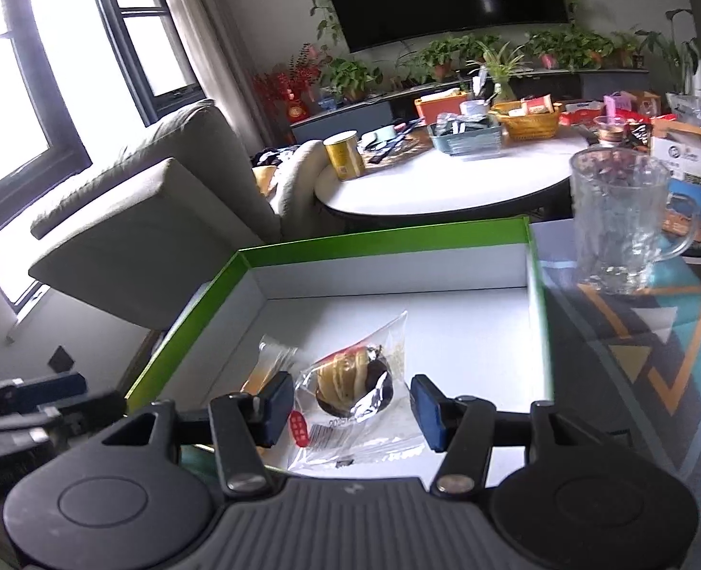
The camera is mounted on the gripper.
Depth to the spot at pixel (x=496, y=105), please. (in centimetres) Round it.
88 centimetres
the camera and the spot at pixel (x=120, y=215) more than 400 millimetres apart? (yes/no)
yes
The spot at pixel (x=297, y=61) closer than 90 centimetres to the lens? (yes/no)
no
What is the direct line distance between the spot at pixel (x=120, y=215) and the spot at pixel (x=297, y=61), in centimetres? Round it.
218 centimetres
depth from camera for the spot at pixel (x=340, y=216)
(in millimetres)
795 millimetres
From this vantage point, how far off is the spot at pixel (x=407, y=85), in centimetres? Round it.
214 centimetres
